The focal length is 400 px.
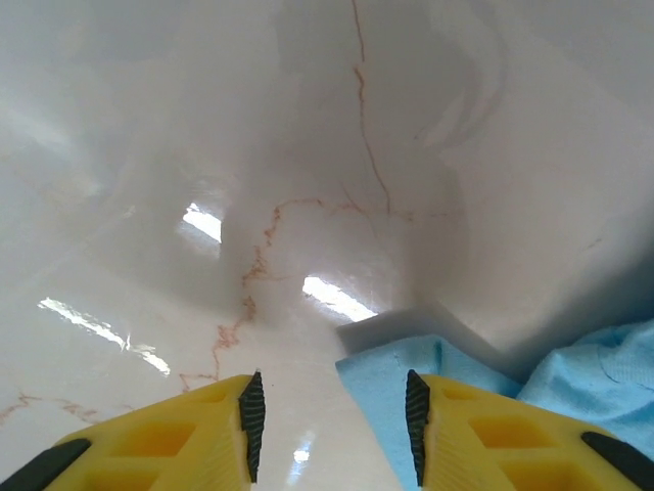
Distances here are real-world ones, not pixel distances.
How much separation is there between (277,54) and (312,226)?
0.037m

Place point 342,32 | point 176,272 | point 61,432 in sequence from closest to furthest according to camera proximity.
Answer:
point 342,32, point 176,272, point 61,432

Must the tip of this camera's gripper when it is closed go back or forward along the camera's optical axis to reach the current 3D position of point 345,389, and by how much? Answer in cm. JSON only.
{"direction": "forward", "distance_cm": 2.0}

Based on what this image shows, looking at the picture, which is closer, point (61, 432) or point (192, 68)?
point (192, 68)

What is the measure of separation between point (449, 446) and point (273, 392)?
0.209 ft

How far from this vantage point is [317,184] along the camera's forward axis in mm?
89

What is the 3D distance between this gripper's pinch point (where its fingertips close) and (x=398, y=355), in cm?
2.1

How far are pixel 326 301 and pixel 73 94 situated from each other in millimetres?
72

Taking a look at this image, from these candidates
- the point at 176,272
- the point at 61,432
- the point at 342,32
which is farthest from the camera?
the point at 61,432

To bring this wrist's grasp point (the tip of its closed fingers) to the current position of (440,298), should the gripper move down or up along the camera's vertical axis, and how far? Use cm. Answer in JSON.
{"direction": "up", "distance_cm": 2.2}

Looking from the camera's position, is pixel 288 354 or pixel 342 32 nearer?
pixel 342 32

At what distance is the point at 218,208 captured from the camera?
92mm

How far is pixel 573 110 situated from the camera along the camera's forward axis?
0.079 metres

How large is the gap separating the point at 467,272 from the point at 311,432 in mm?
69

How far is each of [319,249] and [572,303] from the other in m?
0.064

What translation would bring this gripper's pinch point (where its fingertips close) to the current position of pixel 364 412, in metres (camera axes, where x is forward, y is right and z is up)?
(0.019, 0.009, -0.012)

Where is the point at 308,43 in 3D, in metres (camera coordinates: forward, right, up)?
(0.077, -0.004, 0.039)

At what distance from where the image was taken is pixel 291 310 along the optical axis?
0.103 m

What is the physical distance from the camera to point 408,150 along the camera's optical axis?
0.278 ft

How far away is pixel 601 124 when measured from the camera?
8.0 cm

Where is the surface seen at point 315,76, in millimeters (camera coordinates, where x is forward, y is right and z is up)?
(79, -2, 33)

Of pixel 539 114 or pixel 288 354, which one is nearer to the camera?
pixel 539 114

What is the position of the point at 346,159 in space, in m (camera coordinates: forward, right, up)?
(0.086, 0.004, 0.018)

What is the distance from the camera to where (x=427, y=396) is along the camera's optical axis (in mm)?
77

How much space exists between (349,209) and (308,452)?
3.24 inches

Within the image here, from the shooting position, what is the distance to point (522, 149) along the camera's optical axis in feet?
0.273

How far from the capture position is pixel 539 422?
6.7cm
